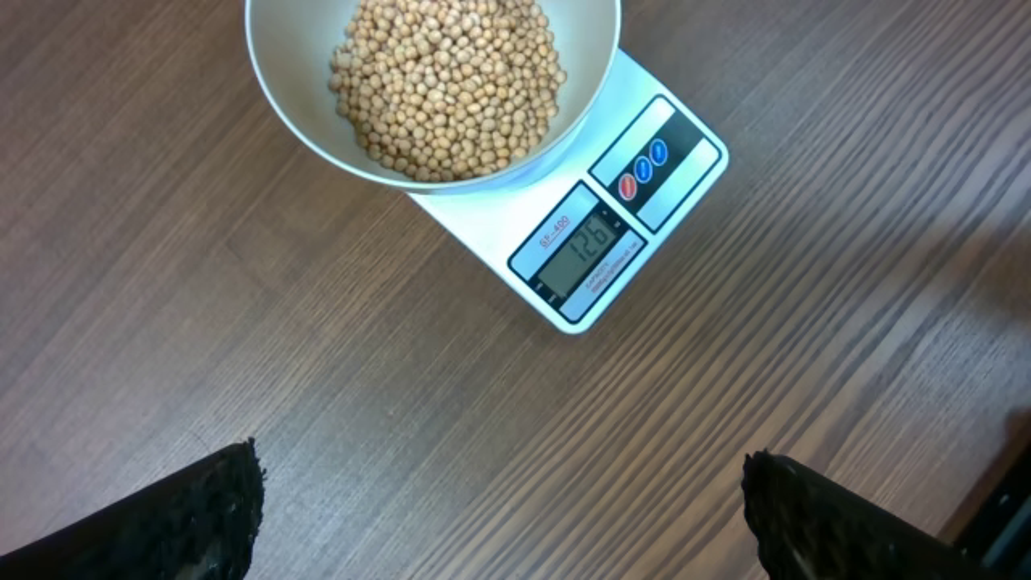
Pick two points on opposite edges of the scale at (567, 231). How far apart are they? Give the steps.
True size ≈ 15.2 cm
Opposite edges: (491, 270), (659, 82)
Size in the image = √((659 − 491)² + (270 − 82)²) = 252 px
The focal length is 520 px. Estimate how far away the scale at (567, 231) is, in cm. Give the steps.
Distance from the camera = focal length × true size ÷ size in the image = 520 × 15.2 ÷ 252 = 31.4 cm
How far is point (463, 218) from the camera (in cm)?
30.3
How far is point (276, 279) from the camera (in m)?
0.321
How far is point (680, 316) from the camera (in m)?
0.320
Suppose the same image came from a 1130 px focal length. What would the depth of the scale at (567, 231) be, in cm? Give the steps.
Distance from the camera = focal length × true size ÷ size in the image = 1130 × 15.2 ÷ 252 = 68.2 cm
